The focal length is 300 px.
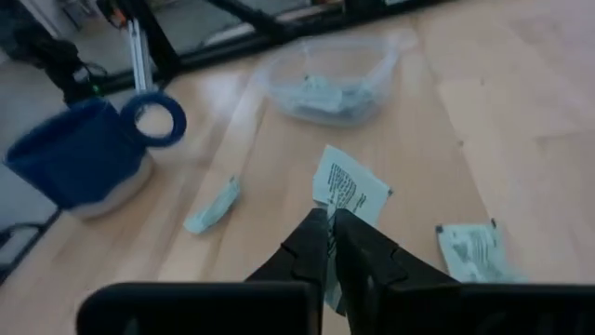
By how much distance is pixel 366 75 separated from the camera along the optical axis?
34.8 centimetres

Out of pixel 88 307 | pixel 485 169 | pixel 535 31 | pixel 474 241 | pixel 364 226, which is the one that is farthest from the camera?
pixel 535 31

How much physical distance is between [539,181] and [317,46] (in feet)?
0.953

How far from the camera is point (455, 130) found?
0.799 ft

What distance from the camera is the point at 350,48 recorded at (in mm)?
402

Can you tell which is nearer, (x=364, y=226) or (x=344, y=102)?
(x=364, y=226)

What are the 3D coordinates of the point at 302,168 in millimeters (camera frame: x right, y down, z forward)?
(3, 0, 268)

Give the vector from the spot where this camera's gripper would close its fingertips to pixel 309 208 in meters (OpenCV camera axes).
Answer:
(-0.003, 0.012, 0.124)

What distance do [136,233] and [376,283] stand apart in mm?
273

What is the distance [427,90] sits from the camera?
0.293 metres

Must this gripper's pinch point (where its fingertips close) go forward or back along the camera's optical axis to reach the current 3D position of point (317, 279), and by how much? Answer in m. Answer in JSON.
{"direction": "back", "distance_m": 0.050}

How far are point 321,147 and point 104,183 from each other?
0.703 ft

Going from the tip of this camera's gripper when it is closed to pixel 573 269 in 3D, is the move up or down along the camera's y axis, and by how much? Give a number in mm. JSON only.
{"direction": "down", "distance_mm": 32}

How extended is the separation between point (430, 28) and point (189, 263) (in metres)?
0.390

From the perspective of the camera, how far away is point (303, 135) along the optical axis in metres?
0.304

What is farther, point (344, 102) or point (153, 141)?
point (153, 141)

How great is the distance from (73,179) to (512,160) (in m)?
0.365

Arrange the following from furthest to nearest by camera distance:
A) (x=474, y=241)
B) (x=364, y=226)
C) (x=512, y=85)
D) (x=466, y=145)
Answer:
(x=512, y=85) > (x=466, y=145) > (x=474, y=241) > (x=364, y=226)

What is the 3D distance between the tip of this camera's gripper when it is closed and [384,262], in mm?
44

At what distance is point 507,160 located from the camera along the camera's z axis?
0.208 metres

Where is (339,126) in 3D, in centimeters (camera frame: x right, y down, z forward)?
(4.0, -4.3, 29.6)

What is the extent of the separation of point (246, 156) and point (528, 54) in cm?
29.0

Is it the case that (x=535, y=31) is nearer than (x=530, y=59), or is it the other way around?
(x=530, y=59)

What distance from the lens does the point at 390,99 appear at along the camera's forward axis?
30.2 centimetres

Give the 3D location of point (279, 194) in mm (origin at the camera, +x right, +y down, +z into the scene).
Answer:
(-16, 21, 254)

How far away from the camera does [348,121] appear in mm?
294

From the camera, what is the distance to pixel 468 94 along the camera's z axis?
271 mm
